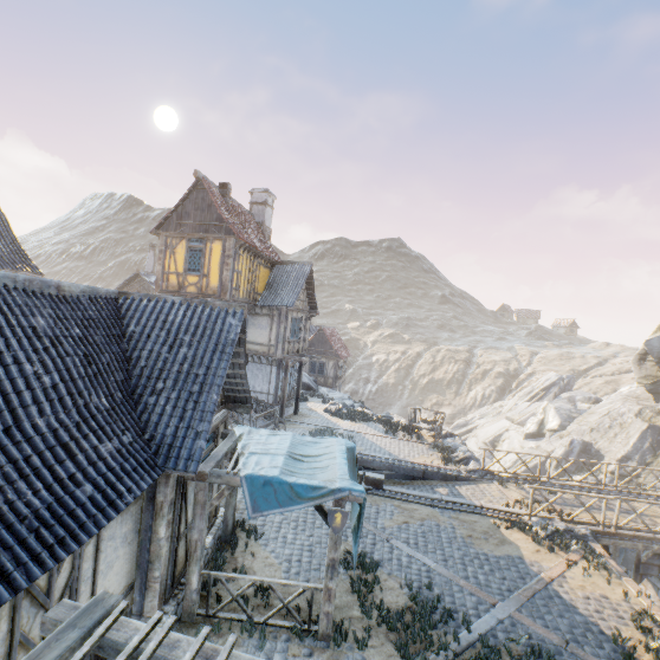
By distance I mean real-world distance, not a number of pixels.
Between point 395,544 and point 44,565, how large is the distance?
9740 millimetres

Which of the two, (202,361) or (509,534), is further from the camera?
(509,534)

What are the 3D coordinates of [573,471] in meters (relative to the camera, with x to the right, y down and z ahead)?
(21.35, 12.48, 34.36)

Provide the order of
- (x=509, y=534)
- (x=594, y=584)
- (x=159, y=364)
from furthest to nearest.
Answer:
(x=509, y=534) → (x=594, y=584) → (x=159, y=364)

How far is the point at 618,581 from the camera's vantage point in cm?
1093

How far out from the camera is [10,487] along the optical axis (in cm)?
399

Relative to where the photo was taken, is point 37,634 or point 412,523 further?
point 412,523

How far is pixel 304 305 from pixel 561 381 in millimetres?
38041

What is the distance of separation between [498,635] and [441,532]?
13.2 feet

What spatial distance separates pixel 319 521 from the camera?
1202cm

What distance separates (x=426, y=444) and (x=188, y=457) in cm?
1807

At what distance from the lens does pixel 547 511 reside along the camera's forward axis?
47.5ft

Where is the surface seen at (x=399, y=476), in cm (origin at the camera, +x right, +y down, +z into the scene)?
(322, 691, 1806)

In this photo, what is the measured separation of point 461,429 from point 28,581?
5468cm

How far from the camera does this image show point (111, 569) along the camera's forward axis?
6023 millimetres

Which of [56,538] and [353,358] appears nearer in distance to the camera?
[56,538]

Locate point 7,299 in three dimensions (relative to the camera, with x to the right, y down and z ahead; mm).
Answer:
(-4850, -452, 5480)

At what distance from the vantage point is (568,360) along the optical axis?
2732 inches

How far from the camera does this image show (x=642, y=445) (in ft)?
103

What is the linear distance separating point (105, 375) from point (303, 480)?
4.23m

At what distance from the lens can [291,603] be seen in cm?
833

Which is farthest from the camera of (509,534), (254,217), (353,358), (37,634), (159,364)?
(353,358)

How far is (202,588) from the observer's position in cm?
833
